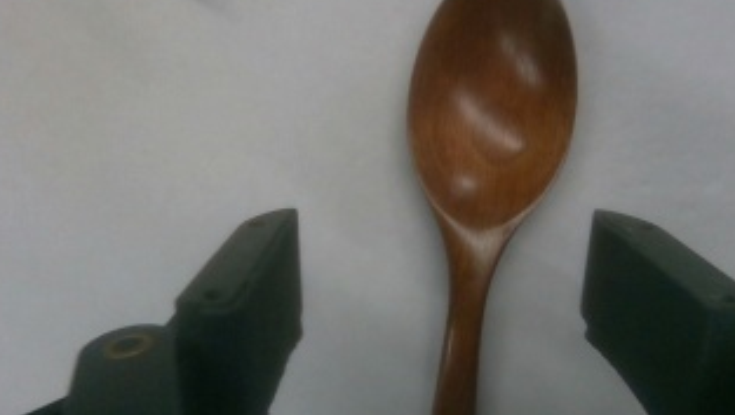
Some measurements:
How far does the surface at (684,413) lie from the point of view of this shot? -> About 2.7 inches.
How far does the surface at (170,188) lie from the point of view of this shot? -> About 5.9 inches.
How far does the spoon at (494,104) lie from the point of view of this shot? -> About 4.8 inches.
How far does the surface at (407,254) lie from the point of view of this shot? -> About 5.4 inches.
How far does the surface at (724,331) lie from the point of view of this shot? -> About 2.5 inches.
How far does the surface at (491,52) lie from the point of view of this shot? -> About 4.8 inches.
